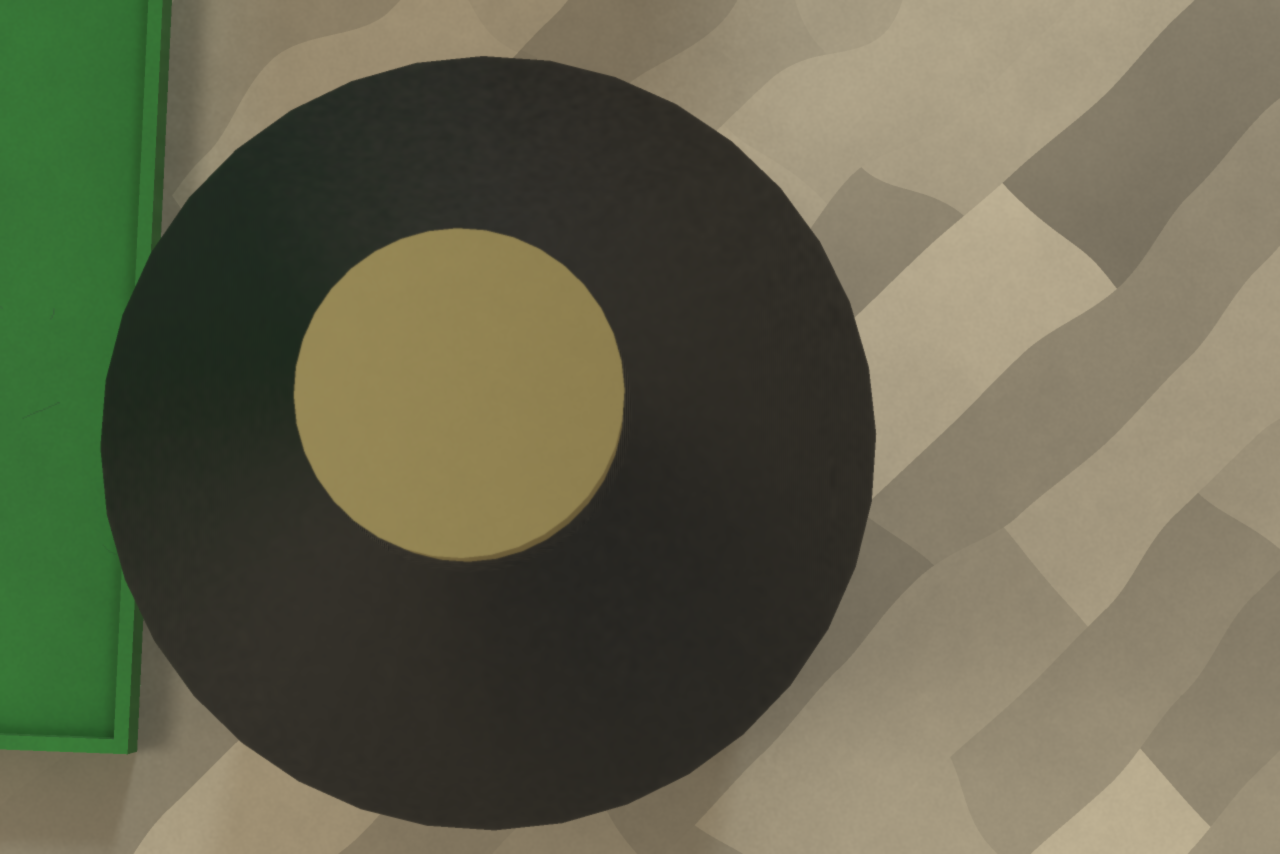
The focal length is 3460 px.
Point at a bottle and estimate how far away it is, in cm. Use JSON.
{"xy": [488, 443], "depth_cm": 31.4}
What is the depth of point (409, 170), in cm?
36.3
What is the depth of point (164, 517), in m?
0.377
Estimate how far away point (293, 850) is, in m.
0.620
